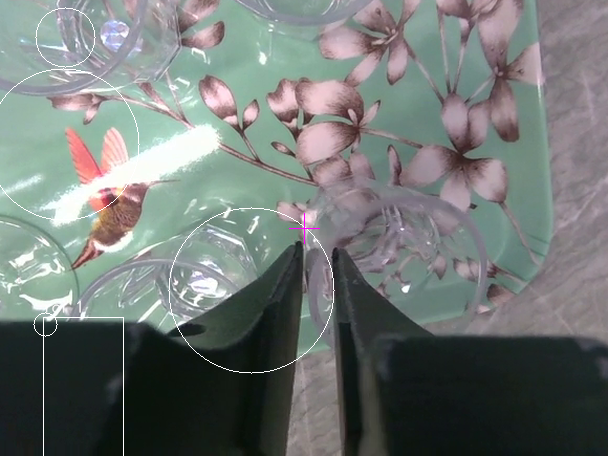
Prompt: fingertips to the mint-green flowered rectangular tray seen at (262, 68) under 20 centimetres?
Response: Yes.

